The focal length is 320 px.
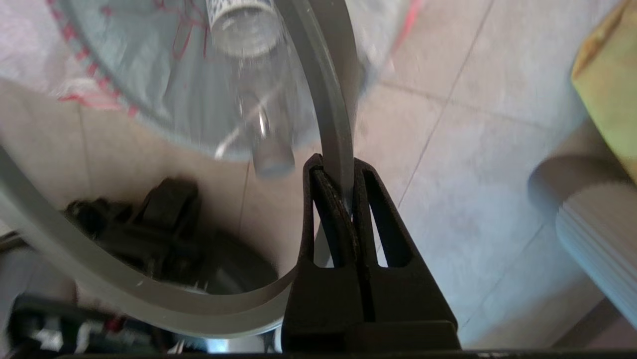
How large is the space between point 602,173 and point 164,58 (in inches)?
25.14

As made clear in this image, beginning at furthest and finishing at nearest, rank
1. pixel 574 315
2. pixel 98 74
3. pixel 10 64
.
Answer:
pixel 574 315 > pixel 10 64 > pixel 98 74

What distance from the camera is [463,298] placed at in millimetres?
773

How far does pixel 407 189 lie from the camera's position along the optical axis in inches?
24.44

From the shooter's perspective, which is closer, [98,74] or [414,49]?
[98,74]

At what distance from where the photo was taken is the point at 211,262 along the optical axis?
18.66 inches

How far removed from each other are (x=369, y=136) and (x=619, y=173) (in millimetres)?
402

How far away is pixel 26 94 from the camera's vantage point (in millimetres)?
544

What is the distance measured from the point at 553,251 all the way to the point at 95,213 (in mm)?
868

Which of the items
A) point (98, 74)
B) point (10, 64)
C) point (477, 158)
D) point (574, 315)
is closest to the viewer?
point (98, 74)

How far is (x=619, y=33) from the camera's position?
1.358ft

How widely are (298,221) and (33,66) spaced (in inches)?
19.19

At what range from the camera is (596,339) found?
769 mm

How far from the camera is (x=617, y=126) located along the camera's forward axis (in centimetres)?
43.8

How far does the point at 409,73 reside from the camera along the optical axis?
506mm

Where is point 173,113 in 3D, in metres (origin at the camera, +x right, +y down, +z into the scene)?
(-0.140, -0.063, 0.297)

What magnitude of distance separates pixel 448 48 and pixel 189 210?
510mm

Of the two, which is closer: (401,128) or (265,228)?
(401,128)

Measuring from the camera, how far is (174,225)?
519 millimetres

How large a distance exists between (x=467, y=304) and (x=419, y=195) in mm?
364

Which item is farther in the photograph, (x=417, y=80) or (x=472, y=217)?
(x=472, y=217)

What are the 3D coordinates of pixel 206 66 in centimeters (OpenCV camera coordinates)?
(-11.1, -10.9, 30.4)

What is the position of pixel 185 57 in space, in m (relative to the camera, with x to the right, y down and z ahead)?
(-0.128, -0.115, 0.296)
